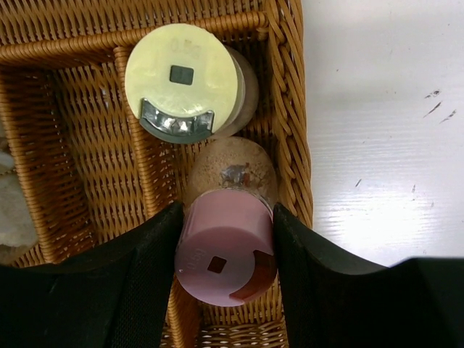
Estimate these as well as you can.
Determine the left-right offset of the pale yellow-green-lidded jar at <181, 80> from the fingertips.
-> 1.7 cm to the left.
Along the line the hand is pointing, how far ahead of the fingertips does the pale yellow-green-lidded jar at <181, 80> lie?
-> 1.9 cm.
In a straight line, how far is the pink-lidded jar at <225, 254> from the fingertips?
(A) 3.4 cm
(B) 5.7 cm
-> A
